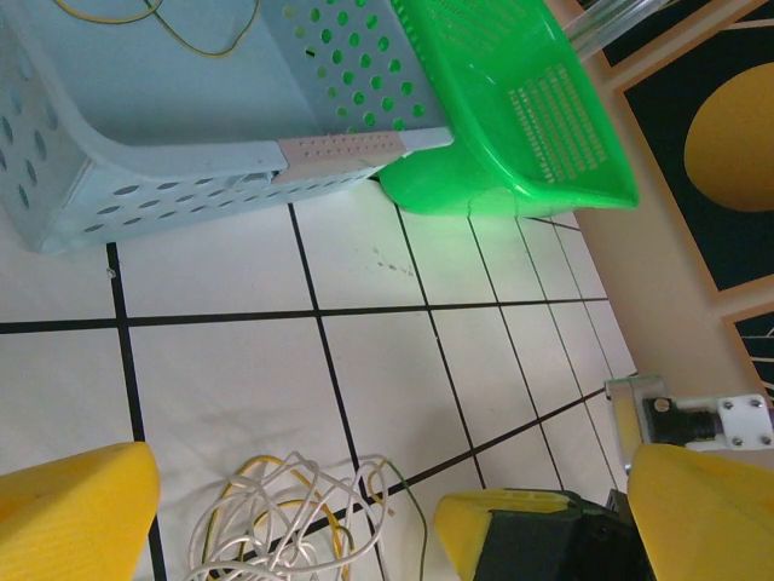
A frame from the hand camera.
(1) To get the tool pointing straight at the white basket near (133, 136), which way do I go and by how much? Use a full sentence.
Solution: The sideways and vertical offset from the gripper's axis to the white basket is 0.117 m left and 0.040 m up.
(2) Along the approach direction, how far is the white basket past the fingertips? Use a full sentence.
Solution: For the fingertips to be even with the white basket, the arm must advance 0.157 m.
